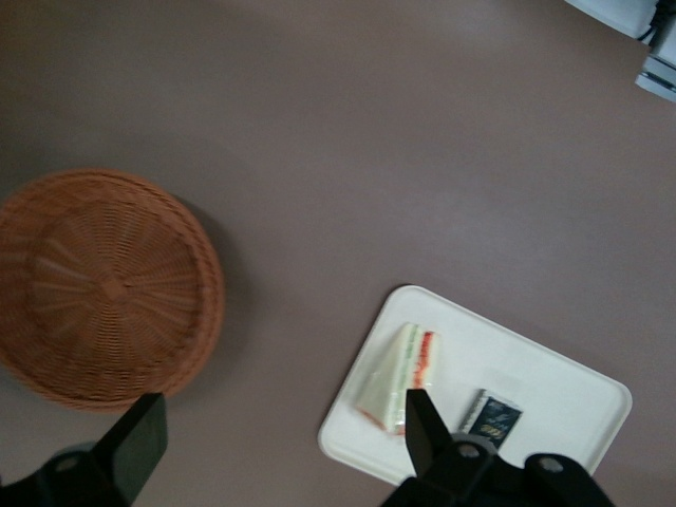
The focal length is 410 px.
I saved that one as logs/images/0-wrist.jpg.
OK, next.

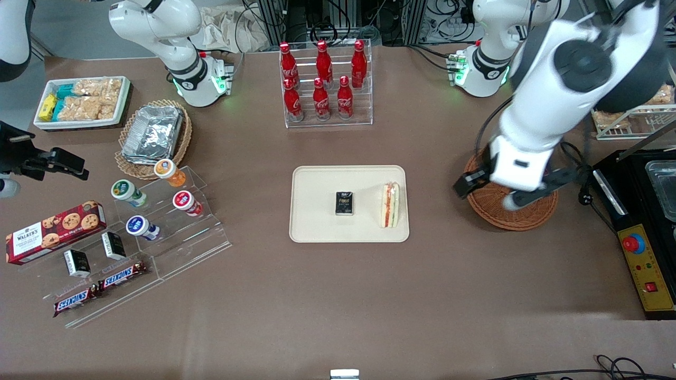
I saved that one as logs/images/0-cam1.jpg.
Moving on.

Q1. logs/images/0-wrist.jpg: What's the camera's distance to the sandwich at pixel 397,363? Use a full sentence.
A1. The distance between the lens and the sandwich at pixel 397,363 is 55.2 cm.

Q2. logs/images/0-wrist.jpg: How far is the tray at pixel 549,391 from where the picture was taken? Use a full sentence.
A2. In camera coordinates, the tray at pixel 549,391 has a depth of 56.5 cm.

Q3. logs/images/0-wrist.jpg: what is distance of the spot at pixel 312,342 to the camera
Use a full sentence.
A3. The estimated depth of the spot at pixel 312,342 from the camera is 54.7 cm.

